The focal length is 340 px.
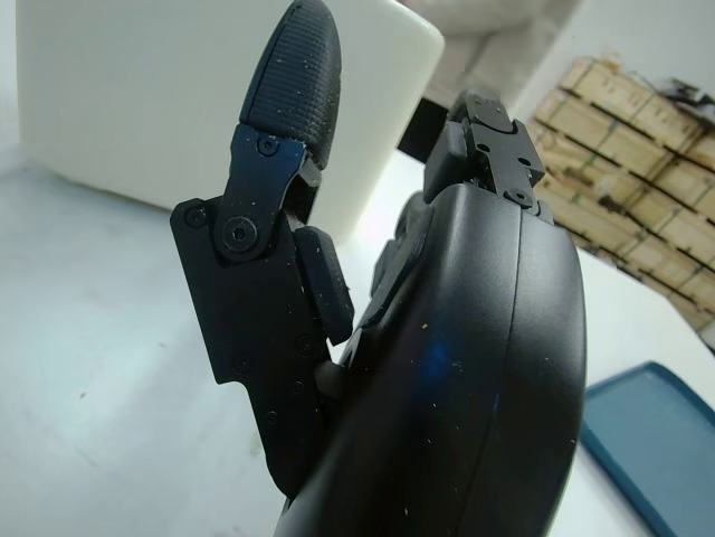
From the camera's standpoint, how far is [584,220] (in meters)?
2.223

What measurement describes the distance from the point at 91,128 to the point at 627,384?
0.418 metres

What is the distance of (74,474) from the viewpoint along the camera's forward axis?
11.4 cm

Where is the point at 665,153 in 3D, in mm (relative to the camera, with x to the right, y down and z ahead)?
(1948, -662, 1999)

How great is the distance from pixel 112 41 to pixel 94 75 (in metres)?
0.020

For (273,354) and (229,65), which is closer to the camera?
(273,354)

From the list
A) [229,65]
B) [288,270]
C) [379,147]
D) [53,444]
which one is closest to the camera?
[288,270]

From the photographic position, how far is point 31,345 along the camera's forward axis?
0.450 ft

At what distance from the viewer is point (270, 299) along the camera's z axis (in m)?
0.073

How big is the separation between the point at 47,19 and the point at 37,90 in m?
0.036

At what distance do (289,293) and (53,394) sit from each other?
0.407ft

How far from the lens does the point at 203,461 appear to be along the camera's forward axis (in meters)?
0.131

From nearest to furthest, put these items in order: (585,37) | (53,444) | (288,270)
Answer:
(288,270) → (53,444) → (585,37)

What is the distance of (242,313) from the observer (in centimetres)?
7.4

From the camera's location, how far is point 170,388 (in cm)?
14.6

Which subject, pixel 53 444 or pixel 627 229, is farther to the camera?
pixel 627 229

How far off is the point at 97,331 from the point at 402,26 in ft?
0.665

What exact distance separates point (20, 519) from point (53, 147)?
18.0 centimetres

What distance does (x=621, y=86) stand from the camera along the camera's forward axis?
200.1cm

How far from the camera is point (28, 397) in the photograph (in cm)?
12.4

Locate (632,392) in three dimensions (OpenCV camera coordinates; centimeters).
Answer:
(23.2, 10.5, 26.7)

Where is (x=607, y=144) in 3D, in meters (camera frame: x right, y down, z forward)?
(1.638, -0.736, 2.081)
